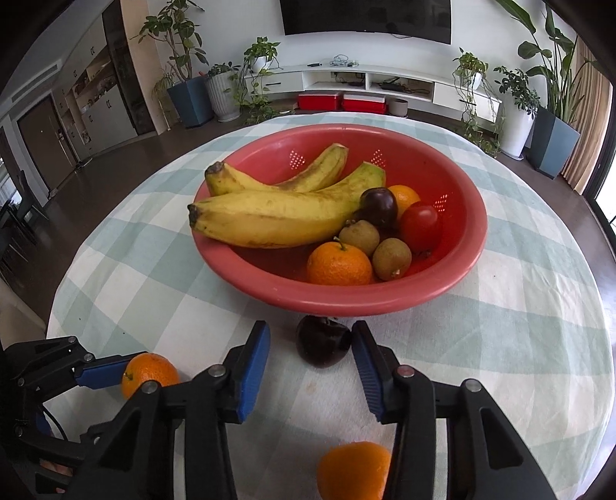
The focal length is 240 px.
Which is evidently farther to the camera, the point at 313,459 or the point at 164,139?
the point at 164,139

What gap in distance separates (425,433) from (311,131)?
0.759 ft

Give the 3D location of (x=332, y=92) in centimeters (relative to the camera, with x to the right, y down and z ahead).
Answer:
(19.3, -144.4, 156.0)

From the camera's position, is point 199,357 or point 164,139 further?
point 164,139

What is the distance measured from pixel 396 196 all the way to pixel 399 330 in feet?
0.32

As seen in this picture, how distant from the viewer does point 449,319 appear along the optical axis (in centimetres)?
13.2

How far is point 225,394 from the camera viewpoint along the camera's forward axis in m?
0.07

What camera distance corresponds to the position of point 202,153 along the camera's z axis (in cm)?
31.3

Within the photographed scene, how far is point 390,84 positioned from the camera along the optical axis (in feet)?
4.52

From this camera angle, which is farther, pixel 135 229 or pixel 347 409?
pixel 135 229

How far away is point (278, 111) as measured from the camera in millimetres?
1667

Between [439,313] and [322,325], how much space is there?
81 millimetres

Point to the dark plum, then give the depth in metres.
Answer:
(322, 344), 0.114 metres

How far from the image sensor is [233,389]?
71 millimetres

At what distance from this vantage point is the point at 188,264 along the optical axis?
0.18m

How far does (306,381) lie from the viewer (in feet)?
0.40

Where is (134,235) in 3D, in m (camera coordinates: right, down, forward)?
(-0.198, -0.035, 0.212)

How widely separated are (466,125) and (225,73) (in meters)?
1.98
